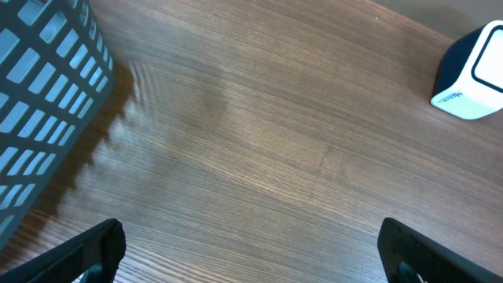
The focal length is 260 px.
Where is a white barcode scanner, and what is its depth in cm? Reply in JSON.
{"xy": [468, 85], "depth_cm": 37.0}
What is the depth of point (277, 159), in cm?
36.7
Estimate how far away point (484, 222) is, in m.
0.40
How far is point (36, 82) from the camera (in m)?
0.20
